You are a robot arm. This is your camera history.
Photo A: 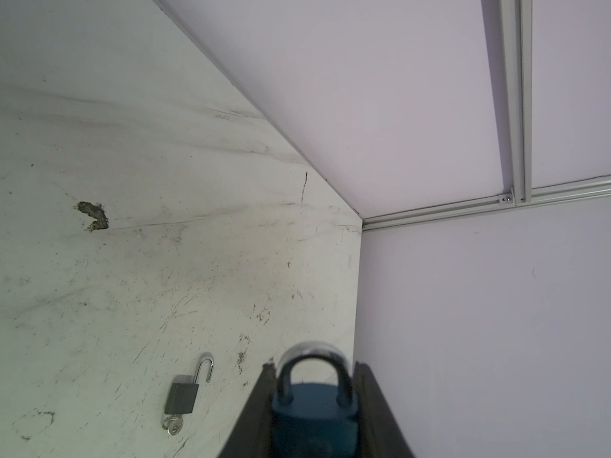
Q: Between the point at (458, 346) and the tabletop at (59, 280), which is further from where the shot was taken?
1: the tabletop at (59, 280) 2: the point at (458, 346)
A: 2: the point at (458, 346)
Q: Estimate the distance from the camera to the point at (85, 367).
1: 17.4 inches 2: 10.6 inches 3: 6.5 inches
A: 2: 10.6 inches
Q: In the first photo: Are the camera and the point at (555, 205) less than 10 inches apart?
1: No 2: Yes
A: 1: No
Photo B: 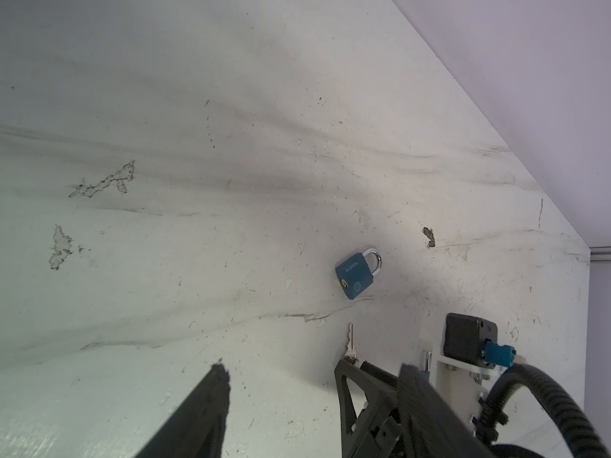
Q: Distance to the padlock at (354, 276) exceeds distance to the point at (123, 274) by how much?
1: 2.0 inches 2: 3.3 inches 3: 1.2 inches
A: 2: 3.3 inches
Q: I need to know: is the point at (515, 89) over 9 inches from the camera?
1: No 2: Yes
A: 2: Yes
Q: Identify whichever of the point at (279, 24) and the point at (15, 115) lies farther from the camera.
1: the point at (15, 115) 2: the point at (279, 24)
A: 2: the point at (279, 24)
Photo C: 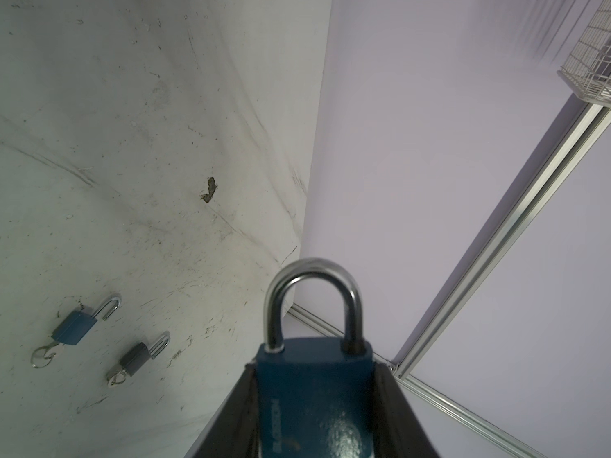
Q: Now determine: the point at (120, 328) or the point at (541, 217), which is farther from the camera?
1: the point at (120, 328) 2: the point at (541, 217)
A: 2: the point at (541, 217)
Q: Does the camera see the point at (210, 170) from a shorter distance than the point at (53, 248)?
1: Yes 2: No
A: 2: No
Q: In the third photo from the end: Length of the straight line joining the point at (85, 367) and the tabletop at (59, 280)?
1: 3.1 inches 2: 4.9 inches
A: 1: 3.1 inches
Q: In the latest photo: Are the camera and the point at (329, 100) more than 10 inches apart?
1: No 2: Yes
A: 2: Yes
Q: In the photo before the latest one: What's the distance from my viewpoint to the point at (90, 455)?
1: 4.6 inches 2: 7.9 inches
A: 2: 7.9 inches
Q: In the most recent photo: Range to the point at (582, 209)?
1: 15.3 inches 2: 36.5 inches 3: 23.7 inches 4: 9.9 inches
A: 1: 15.3 inches
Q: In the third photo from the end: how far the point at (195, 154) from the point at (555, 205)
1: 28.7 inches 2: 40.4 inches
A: 1: 28.7 inches
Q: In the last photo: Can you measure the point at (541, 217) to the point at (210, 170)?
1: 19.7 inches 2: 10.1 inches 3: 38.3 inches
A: 1: 19.7 inches
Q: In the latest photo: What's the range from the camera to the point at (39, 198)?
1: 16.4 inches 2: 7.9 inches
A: 2: 7.9 inches
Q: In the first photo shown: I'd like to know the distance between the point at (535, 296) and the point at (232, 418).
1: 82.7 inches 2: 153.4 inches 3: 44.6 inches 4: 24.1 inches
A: 4: 24.1 inches
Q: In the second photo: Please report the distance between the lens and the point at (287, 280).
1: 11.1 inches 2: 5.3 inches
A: 1: 11.1 inches
